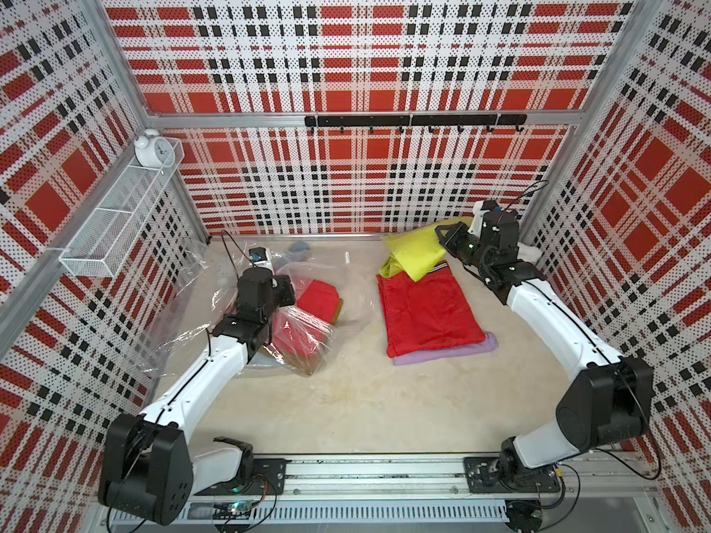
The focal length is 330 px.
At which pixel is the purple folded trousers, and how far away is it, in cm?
(412, 358), 90.9 cm
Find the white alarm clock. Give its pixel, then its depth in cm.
(155, 151), 81.4 cm
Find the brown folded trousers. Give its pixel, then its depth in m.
(307, 366), 0.830 m
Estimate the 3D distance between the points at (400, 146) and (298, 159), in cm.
31.8
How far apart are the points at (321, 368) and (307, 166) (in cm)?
62.3
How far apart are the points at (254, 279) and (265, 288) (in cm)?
3.0
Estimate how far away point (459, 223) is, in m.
0.731
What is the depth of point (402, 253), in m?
0.816
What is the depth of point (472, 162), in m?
1.059
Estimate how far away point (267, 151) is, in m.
1.012
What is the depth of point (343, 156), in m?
1.034
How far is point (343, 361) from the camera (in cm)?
93.1
